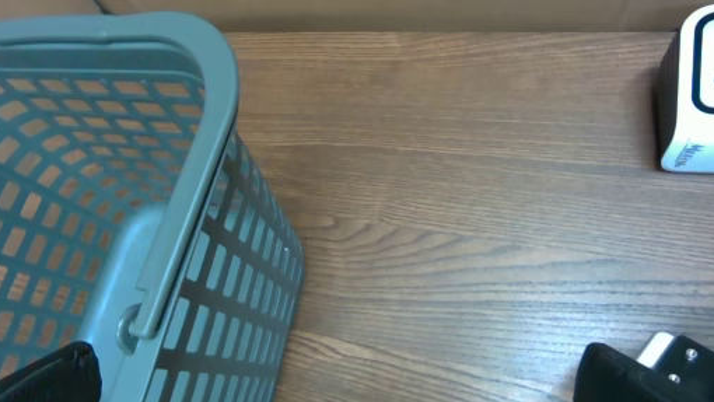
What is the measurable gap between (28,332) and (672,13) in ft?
2.331

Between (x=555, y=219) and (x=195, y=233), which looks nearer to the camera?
(x=195, y=233)

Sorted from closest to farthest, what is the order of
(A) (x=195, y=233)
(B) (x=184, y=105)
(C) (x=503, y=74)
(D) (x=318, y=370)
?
(A) (x=195, y=233)
(B) (x=184, y=105)
(D) (x=318, y=370)
(C) (x=503, y=74)

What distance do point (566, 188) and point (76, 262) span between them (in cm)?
50.0

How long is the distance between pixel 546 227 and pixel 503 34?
239 millimetres

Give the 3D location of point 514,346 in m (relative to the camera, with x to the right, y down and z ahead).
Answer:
(0.138, 0.128, 0.406)

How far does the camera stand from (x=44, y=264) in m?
0.419

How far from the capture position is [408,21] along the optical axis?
574 millimetres

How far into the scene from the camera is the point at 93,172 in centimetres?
43.6

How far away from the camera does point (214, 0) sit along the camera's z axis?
0.627m

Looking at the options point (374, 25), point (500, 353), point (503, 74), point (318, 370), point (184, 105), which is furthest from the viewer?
point (374, 25)

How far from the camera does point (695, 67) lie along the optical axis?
392mm

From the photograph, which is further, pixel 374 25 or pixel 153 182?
pixel 374 25

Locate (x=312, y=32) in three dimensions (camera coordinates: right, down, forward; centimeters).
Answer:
(-6.0, -22.4, 60.7)

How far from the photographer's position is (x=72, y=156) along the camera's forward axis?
414mm

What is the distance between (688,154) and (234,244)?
0.390m

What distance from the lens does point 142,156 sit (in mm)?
400

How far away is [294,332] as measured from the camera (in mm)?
452

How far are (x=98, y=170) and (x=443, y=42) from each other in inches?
16.12

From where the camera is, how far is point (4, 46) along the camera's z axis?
0.293 m

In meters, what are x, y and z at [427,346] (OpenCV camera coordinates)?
(0.064, 0.134, 0.420)

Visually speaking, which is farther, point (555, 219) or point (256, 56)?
point (256, 56)

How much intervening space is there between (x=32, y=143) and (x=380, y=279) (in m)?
0.345
